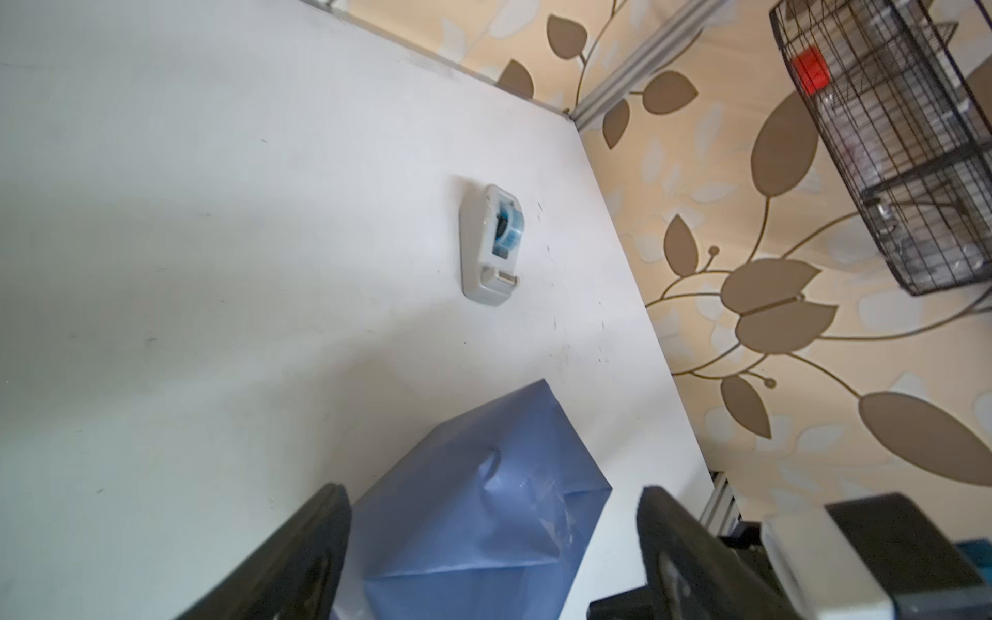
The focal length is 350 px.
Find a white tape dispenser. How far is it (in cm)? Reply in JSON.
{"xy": [491, 218], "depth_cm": 36.4}
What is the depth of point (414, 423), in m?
0.283
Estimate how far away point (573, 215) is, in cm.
58.0
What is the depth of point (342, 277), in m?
0.284
